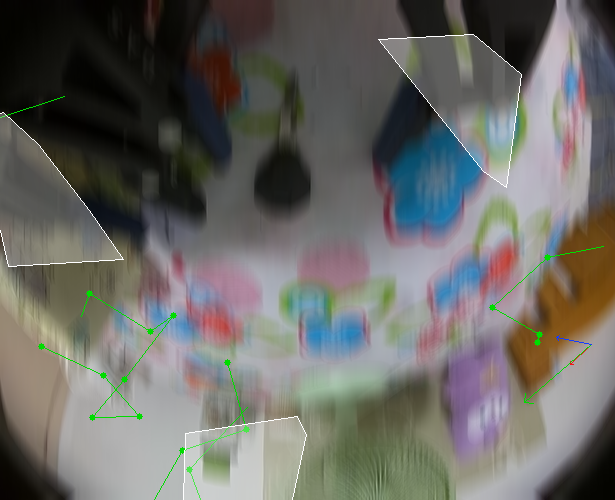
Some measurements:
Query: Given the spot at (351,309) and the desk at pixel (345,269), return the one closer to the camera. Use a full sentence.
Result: Comparing the spot at (351,309) and the desk at pixel (345,269), the smaller distance from the camera belongs to the desk at pixel (345,269).
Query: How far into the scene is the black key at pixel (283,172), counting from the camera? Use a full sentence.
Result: The depth of the black key at pixel (283,172) is 4.6 inches.
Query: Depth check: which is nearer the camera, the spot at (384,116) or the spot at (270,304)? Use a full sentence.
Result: Of the spot at (270,304) and the spot at (384,116), the one nearer the lens is the spot at (384,116).
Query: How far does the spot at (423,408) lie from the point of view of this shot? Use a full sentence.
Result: Seen from the camera, the spot at (423,408) lies at a depth of 12.6 inches.
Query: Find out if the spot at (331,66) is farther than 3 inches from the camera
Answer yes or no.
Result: Yes.
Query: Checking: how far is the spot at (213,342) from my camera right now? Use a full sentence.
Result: In camera coordinates, the spot at (213,342) has a depth of 9.3 inches.
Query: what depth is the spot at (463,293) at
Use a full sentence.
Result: From where the picture was taken, the spot at (463,293) is about 7.7 inches away.
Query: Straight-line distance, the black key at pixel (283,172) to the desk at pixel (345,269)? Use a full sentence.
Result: A straight line from the black key at pixel (283,172) to the desk at pixel (345,269) would be 3.4 inches long.
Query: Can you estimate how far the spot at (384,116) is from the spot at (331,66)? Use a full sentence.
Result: As the crow flies, the spot at (331,66) to the spot at (384,116) is 1.5 inches.
